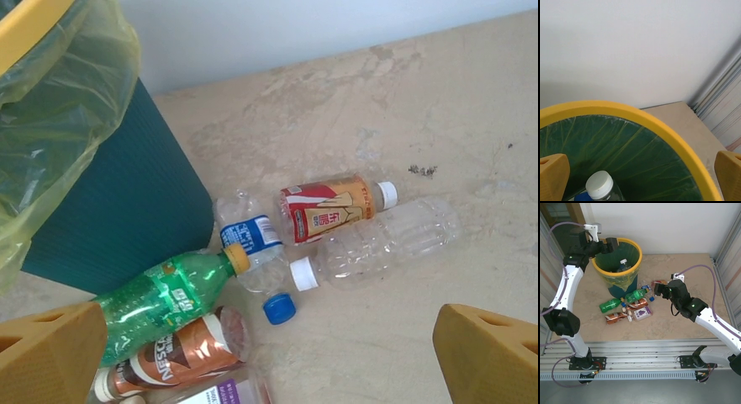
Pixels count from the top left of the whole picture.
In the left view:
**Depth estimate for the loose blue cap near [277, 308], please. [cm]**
Approximately 32.7 centimeters

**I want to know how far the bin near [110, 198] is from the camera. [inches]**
Approximately 10.5 inches

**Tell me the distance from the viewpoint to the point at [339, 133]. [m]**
Approximately 0.468 meters

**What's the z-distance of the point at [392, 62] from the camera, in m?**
Approximately 0.517 meters

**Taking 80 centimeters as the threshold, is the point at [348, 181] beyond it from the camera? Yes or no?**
No

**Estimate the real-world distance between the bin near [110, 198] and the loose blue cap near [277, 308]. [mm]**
Approximately 186 millimeters

